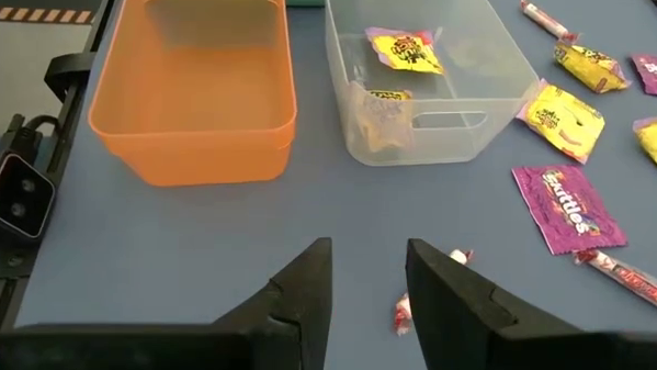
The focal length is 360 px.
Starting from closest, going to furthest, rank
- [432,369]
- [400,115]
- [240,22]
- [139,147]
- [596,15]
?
[432,369] → [139,147] → [400,115] → [240,22] → [596,15]

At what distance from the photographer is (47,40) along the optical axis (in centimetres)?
151.3

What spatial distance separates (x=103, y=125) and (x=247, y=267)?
0.128m

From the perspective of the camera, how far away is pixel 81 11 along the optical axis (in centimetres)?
163.5

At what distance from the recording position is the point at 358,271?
9.76 inches

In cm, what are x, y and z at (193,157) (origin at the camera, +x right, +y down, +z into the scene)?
(-8.9, -1.8, 23.9)

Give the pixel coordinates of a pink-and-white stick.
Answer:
(405,309)

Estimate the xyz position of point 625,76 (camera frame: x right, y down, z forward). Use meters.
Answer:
(0.349, -0.127, 0.405)

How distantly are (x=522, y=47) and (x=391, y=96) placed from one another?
211mm

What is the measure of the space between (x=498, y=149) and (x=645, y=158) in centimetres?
15.3

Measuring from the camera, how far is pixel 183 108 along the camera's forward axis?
1.034 ft

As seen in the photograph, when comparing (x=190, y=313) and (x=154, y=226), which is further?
(x=154, y=226)

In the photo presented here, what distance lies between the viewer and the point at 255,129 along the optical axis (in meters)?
0.310

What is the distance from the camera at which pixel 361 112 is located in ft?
0.815

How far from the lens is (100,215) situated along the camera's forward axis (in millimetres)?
254

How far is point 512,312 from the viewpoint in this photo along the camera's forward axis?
0.203ft

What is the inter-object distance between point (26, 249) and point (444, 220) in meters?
0.290

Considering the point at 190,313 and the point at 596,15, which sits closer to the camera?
the point at 190,313
